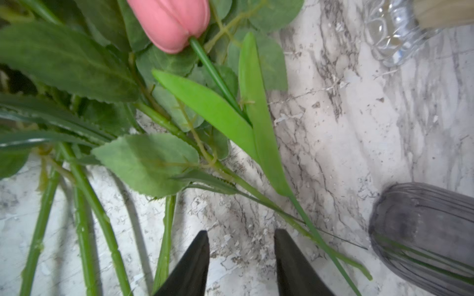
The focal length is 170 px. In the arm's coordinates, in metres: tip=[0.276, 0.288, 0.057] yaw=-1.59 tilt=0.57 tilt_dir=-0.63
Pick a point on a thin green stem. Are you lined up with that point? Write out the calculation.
Thin green stem: at (50, 194)
Where the gripper would land: (219, 210)
Error right in the picture ~ -0.106 m
Error up in the picture ~ 0.023 m
Picture right, in the arm's axes = (cos(yaw), sin(yaw)) = (cos(-1.59), sin(-1.59)) = (-0.019, -1.000)
Picture up, in the arm's axes = (-sin(yaw), cos(yaw)) = (1.000, -0.019)
Move = error right * picture right + error up * picture up = -0.106 * (-0.019, -1.000) + 0.023 * (1.000, -0.019) = (0.025, 0.106) m
Target = tip + move = (0.276, 0.288) + (0.025, 0.106) = (0.301, 0.394) m
Distance to move = sqrt(0.025**2 + 0.106**2) = 0.109 m
Lined up (within 0.02 m)? 0.109 >= 0.02, so no
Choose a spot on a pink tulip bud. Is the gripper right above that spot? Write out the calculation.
Pink tulip bud: at (162, 22)
Where the gripper would land: (219, 210)
Error right in the picture ~ -0.041 m
Error up in the picture ~ 0.103 m
Picture right, in the arm's axes = (cos(yaw), sin(yaw)) = (cos(-1.59), sin(-1.59)) = (-0.019, -1.000)
Picture up, in the arm's axes = (-sin(yaw), cos(yaw)) = (1.000, -0.019)
Move = error right * picture right + error up * picture up = -0.041 * (-0.019, -1.000) + 0.103 * (1.000, -0.019) = (0.104, 0.039) m
Target = tip + move = (0.276, 0.288) + (0.104, 0.039) = (0.380, 0.327) m
Distance to move = sqrt(0.104**2 + 0.039**2) = 0.111 m
Lined up (within 0.02 m)? 0.111 >= 0.02, so no
